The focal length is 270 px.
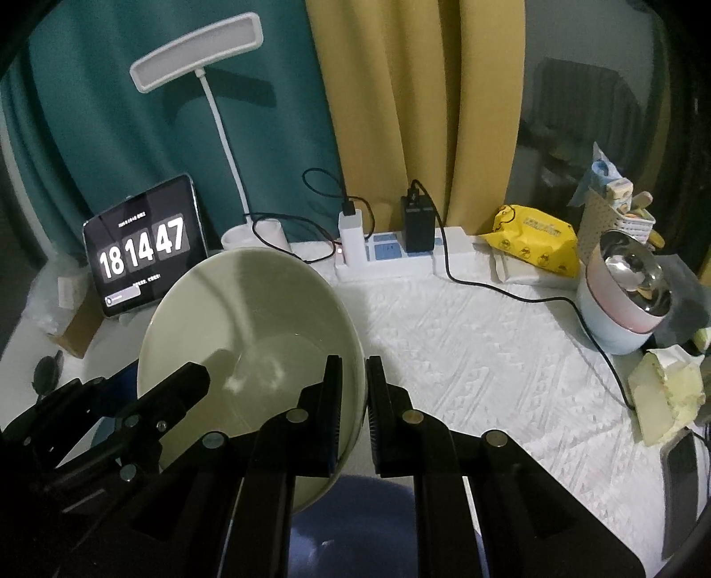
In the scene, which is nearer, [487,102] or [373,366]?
[373,366]

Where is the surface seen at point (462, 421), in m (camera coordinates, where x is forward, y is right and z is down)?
(0.212, 0.099, 0.118)

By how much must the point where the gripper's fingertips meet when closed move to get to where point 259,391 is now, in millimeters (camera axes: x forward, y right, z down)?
(24, -58, 26)

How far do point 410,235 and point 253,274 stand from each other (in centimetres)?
24.1

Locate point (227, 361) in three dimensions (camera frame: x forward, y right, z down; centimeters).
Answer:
(15.5, -7.8, 4.5)

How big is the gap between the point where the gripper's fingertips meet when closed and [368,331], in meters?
0.174

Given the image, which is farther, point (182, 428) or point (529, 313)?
point (529, 313)

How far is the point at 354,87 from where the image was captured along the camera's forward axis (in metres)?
0.242

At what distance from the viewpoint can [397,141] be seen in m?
0.280

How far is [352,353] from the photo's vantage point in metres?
0.097

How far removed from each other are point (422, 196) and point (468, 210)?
0.086 metres

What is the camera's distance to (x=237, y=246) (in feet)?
1.135

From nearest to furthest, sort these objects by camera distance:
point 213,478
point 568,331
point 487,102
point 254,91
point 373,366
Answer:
point 213,478
point 373,366
point 487,102
point 568,331
point 254,91

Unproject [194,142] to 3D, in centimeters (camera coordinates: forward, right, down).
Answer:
(29.0, -21.6, -20.2)

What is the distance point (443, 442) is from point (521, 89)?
14.13 inches

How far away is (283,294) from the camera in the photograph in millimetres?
137

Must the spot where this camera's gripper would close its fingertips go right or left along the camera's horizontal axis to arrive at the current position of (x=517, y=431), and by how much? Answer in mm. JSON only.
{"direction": "right", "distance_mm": 148}

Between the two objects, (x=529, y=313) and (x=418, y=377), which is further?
(x=529, y=313)

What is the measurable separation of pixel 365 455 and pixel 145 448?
0.184 meters

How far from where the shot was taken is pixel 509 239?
30.0 centimetres

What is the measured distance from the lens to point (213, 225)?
39.4 centimetres

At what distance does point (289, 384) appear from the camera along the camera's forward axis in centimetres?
15.1

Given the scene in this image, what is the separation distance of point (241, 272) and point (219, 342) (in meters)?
0.050

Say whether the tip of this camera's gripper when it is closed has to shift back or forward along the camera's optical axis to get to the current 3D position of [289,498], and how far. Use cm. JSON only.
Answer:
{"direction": "back", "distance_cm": 7.7}

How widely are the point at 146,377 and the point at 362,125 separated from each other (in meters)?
0.318

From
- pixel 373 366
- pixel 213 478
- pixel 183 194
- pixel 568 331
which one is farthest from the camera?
pixel 183 194

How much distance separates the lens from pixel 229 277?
0.436 feet
